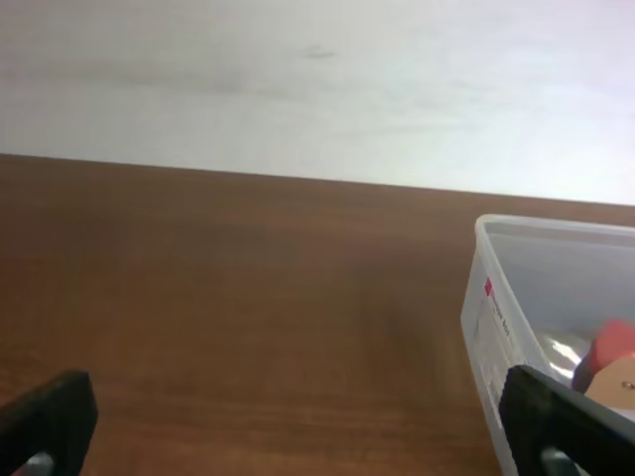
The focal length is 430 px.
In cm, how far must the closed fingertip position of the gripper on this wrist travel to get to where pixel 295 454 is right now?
19.6

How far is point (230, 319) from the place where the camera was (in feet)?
1.191

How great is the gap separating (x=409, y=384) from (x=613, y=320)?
18.7 cm

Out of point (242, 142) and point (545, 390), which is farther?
point (242, 142)

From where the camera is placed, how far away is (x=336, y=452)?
10.49 inches

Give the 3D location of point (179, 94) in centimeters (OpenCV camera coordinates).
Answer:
(-18.9, -19.6, 57.9)

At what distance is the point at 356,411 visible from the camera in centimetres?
29.3

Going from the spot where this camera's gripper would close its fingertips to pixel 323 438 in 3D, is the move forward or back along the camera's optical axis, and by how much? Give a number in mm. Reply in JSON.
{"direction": "forward", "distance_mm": 180}

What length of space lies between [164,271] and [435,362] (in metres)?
0.261

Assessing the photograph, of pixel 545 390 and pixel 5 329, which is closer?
pixel 545 390

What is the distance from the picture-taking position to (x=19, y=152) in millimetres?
637

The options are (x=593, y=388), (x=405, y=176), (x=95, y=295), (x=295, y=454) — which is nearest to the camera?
(x=295, y=454)

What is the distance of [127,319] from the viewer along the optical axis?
1.161ft

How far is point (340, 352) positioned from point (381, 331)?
4.4 cm

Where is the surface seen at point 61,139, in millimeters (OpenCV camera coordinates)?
(-381, -147, 622)

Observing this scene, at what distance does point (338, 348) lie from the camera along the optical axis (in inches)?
13.52

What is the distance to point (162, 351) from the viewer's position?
0.327m

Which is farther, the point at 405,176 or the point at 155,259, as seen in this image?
the point at 405,176

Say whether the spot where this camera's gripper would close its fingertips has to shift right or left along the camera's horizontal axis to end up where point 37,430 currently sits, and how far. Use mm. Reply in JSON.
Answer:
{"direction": "left", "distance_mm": 45}

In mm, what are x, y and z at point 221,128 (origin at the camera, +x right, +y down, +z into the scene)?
(-135, -154, 601)

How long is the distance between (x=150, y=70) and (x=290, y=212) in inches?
10.68

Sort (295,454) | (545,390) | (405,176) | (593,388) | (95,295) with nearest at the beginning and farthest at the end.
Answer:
1. (545,390)
2. (295,454)
3. (593,388)
4. (95,295)
5. (405,176)

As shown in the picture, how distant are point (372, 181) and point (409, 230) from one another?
0.444ft

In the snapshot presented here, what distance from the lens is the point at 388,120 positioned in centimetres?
58.1

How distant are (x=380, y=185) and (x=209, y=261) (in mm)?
293

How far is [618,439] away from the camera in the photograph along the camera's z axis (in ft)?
0.210

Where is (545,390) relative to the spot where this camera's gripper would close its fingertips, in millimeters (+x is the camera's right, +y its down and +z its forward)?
(47, -5, -14)
